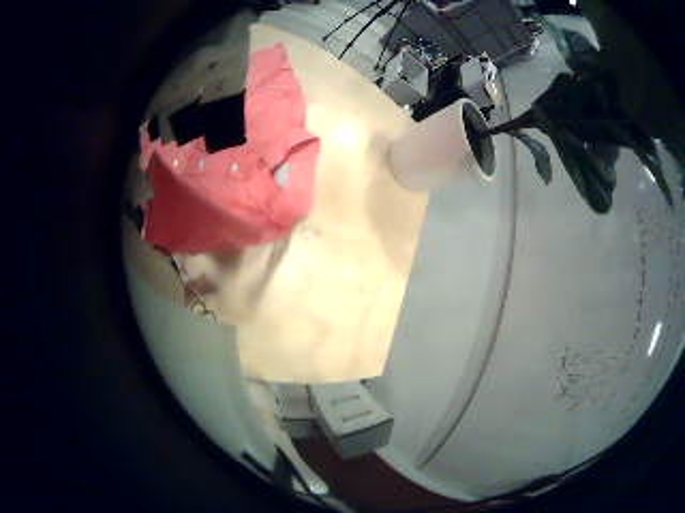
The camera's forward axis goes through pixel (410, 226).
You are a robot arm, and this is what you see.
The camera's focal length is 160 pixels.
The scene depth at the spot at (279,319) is 21.4cm.
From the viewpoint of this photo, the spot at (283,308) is 22.3cm away.
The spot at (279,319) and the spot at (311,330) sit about 6.9cm from each other.
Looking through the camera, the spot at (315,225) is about 27.5cm away.
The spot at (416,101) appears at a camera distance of 102.5cm.
